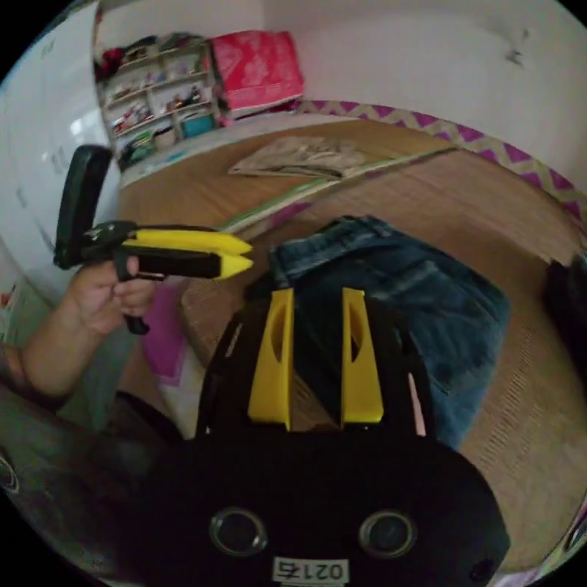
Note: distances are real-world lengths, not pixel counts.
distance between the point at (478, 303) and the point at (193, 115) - 363.3 cm
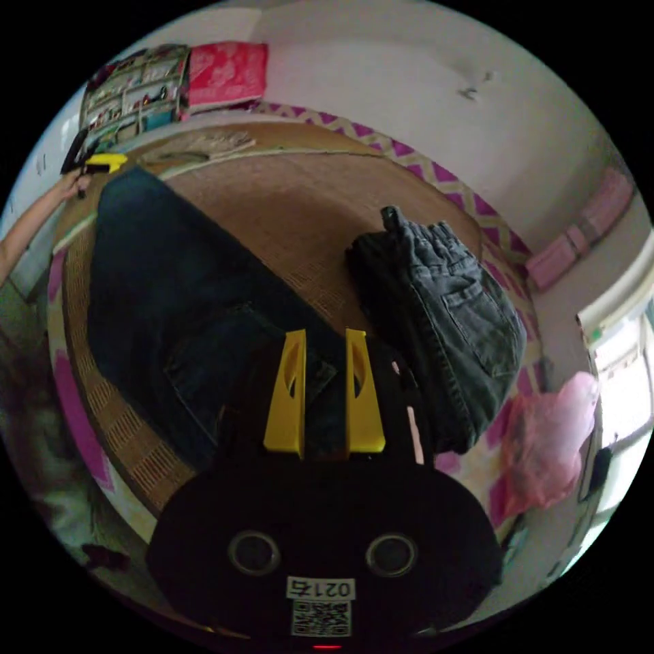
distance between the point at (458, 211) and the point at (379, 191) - 114.8 cm
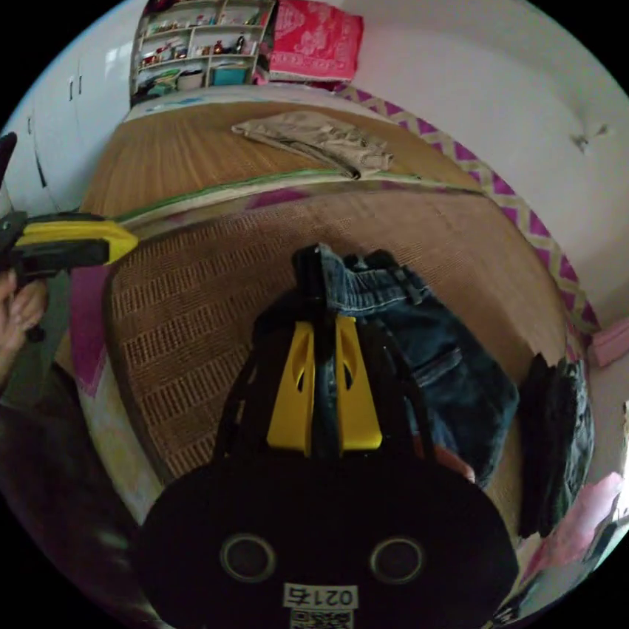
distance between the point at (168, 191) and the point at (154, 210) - 8.5 cm
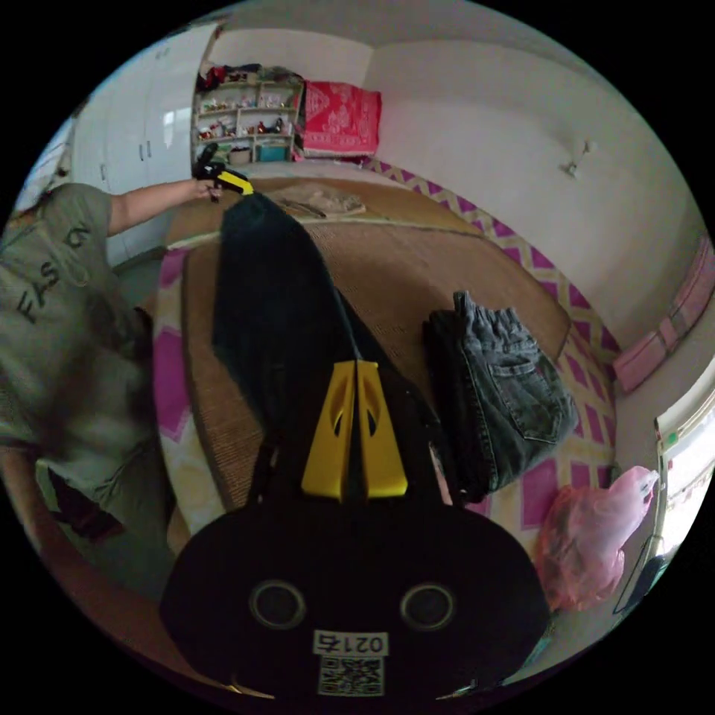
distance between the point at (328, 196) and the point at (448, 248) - 84.2 cm
